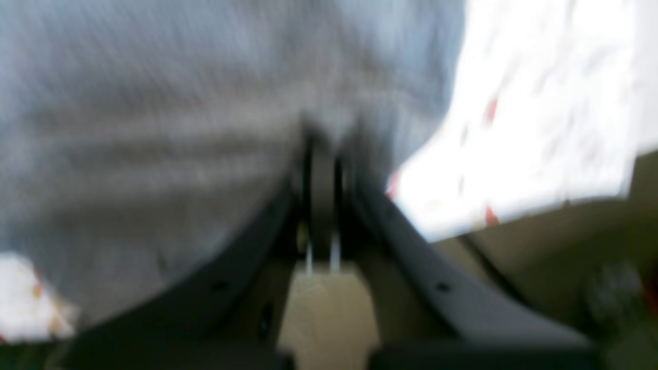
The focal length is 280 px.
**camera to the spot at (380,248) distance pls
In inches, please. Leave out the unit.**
2.9

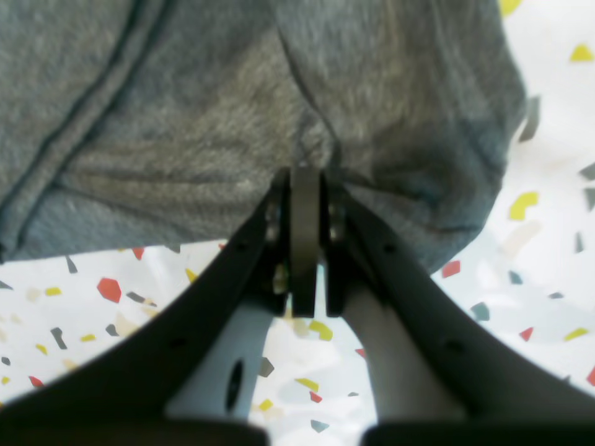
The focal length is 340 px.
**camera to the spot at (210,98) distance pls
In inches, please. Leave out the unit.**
4.9

